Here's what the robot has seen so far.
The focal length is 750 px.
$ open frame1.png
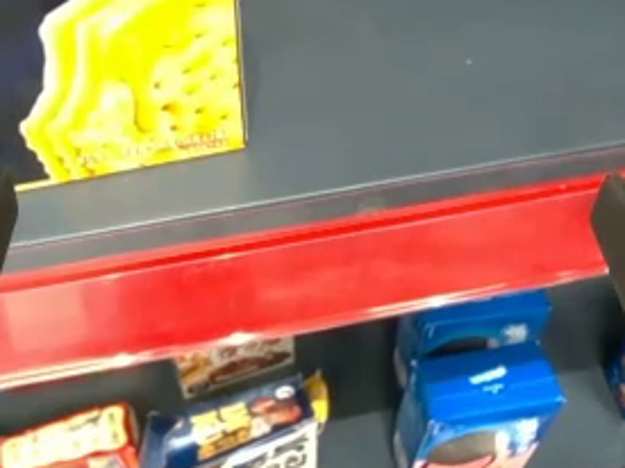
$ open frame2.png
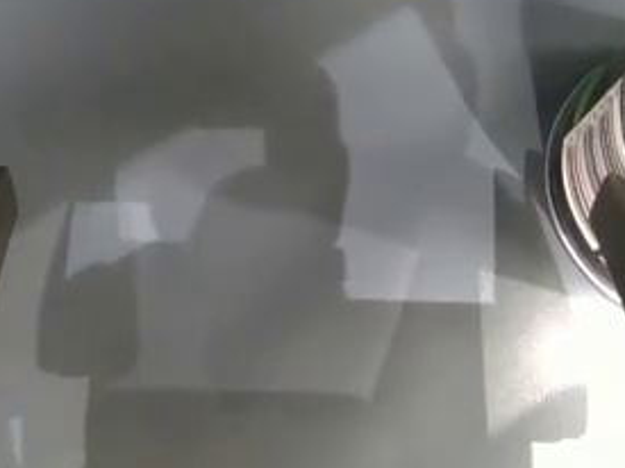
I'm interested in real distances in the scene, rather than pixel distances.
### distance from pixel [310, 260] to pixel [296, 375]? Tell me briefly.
Around 2.6 centimetres, point to point.

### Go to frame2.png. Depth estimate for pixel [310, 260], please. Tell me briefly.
Estimated at 16.9 centimetres.

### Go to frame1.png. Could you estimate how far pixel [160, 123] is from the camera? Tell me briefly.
Approximately 25.0 centimetres.

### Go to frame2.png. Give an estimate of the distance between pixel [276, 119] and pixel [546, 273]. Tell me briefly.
Just about 7.0 centimetres.

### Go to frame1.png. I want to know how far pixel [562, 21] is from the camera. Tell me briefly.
That's 32.1 centimetres.

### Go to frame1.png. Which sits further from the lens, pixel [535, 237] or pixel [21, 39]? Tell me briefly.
Looks like pixel [535, 237].

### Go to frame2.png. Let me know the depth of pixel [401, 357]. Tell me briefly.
About 16.4 centimetres from the camera.

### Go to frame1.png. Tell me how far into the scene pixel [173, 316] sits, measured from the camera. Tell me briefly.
I'd say 26.0 centimetres.

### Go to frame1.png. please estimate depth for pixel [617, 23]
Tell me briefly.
Maybe 32.1 centimetres.

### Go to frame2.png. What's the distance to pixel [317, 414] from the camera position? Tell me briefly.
Maybe 16.3 centimetres.

